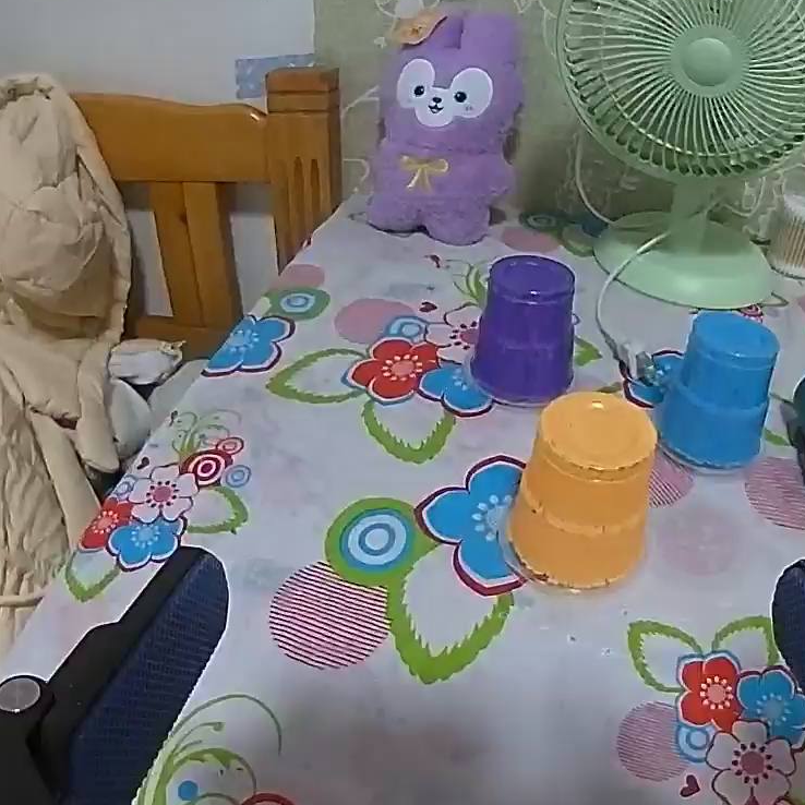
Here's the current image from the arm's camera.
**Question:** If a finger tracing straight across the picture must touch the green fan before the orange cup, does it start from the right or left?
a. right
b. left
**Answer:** a. right

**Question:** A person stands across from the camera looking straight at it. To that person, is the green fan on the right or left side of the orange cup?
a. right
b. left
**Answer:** b. left

